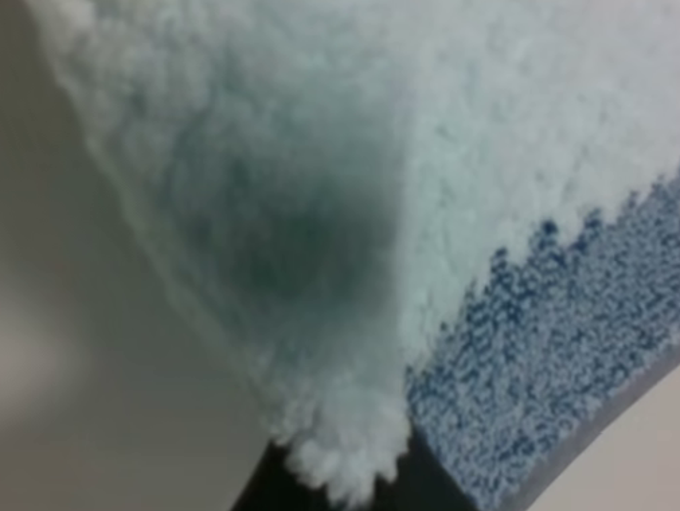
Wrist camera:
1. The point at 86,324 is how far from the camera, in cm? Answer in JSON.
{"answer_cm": 14.9}
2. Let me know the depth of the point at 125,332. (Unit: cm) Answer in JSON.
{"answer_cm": 15.3}
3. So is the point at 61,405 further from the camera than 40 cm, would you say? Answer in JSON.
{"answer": false}
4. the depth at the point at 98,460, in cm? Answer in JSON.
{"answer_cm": 16.8}
